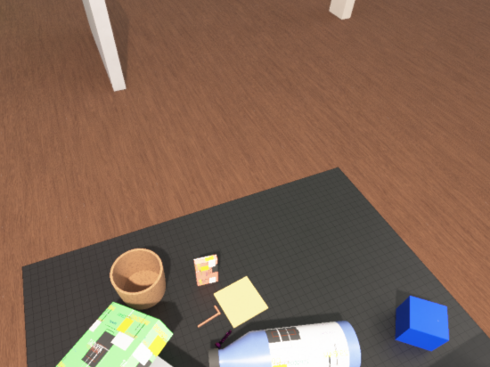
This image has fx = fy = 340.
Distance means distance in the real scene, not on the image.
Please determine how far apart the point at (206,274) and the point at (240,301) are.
7 centimetres
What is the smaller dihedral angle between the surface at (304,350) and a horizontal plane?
15°
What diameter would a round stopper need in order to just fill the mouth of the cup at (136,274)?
7 centimetres
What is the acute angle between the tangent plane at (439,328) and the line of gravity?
90°
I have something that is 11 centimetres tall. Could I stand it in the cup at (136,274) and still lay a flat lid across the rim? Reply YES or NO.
NO
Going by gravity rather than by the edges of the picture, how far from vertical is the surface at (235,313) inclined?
90°
